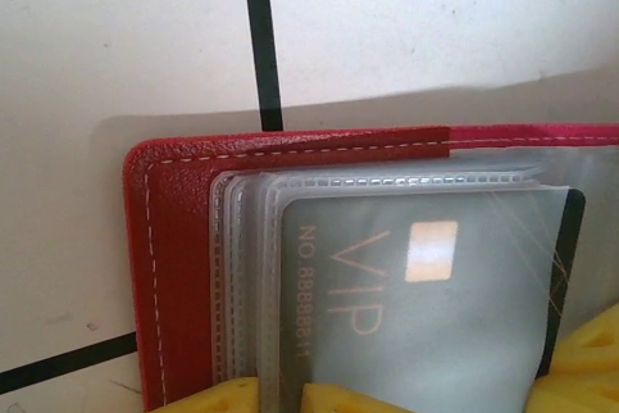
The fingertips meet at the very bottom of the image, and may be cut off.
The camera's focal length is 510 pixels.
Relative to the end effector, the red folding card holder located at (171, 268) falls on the left.
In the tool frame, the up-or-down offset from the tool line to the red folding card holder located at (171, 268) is 0.029m up.
